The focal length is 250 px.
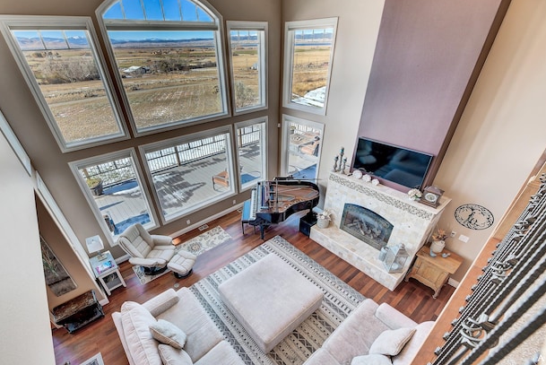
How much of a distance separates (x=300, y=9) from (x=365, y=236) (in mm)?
5200

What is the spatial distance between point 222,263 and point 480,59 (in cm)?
569

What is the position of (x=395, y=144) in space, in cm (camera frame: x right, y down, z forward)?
(226, -69, 457)

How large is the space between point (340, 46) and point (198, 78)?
3037 mm

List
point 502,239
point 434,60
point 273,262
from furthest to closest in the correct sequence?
point 273,262, point 434,60, point 502,239

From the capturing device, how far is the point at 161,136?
5123mm

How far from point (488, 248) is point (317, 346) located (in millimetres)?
2832

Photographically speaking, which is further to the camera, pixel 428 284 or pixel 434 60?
pixel 428 284

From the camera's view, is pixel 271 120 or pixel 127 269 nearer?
pixel 127 269

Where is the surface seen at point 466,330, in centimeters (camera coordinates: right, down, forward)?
(69, 53, 88)

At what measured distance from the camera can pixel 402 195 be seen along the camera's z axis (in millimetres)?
4741

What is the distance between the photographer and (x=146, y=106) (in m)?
4.87

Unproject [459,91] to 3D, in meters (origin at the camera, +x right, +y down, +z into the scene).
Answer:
(2.76, -1.34, 3.67)

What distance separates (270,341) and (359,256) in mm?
2617

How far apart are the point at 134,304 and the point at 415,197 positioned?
4.81 meters

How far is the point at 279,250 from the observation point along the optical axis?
19.0 feet

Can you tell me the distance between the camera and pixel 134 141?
15.8 feet

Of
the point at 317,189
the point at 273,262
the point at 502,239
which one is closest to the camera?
the point at 502,239

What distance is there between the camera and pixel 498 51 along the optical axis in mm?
3510

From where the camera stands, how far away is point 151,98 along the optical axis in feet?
16.0

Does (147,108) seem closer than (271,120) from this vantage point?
Yes

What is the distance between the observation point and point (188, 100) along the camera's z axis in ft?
17.6

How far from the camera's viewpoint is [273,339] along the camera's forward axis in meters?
3.58
